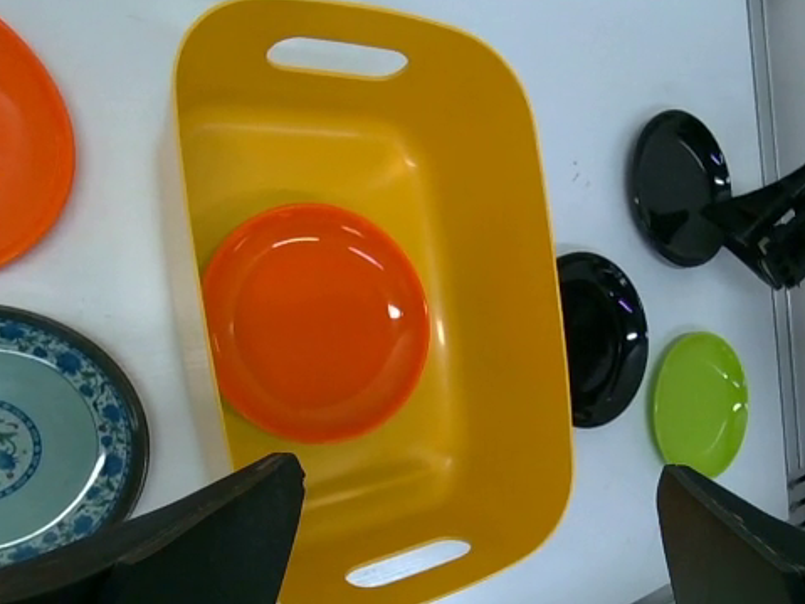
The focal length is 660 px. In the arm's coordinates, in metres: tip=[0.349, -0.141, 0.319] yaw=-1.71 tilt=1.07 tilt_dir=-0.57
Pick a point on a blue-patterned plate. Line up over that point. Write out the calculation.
Blue-patterned plate: at (56, 426)
Where the gripper would land: (184, 438)
Offset right in the image ≈ -0.065 m
Offset up in the image ≈ 0.007 m
Image right, in the arm's axes = (cos(yaw), sin(yaw)) = (cos(-1.71), sin(-1.71)) = (-0.139, -0.990)
Image up, in the arm's axes = (-sin(yaw), cos(yaw)) = (0.990, -0.139)
Move = offset right × image right + offset up × image up = -0.065 × (-0.139, -0.990) + 0.007 × (0.990, -0.139) = (0.016, 0.063) m
Target = tip + move = (0.349, -0.141) + (0.016, 0.063) = (0.365, -0.078) m
Length of the move = √(0.016² + 0.063²) = 0.065 m
Lined up before the move (within 0.02 m)? 0.065 ≥ 0.02, so no
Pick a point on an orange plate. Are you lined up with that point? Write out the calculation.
Orange plate: at (313, 298)
Where the gripper would land: (184, 438)
Offset right in the image ≈ 0.068 m
Offset up in the image ≈ 0.088 m
Image right, in the arm's axes = (cos(yaw), sin(yaw)) = (cos(-1.71), sin(-1.71)) = (-0.139, -0.990)
Image up, in the arm's axes = (-sin(yaw), cos(yaw)) = (0.990, -0.139)
Move = offset right × image right + offset up × image up = 0.068 × (-0.139, -0.990) + 0.088 × (0.990, -0.139) = (0.078, -0.080) m
Target = tip + move = (0.349, -0.141) + (0.078, -0.080) = (0.427, -0.221) m
Length of the move = √(0.078² + (-0.080)²) = 0.112 m
Lined up (within 0.02 m)? 0.112 ≥ 0.02, so no
